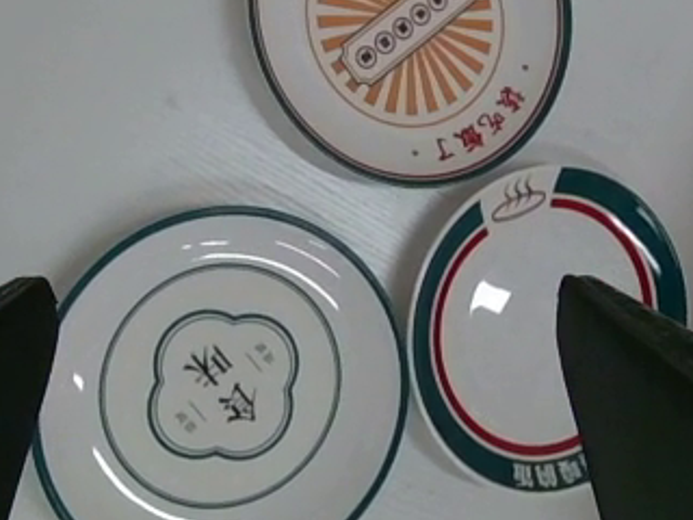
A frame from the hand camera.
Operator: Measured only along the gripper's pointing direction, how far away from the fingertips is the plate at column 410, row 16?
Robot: 26.6 cm.
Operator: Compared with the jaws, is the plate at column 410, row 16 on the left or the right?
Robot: Right.
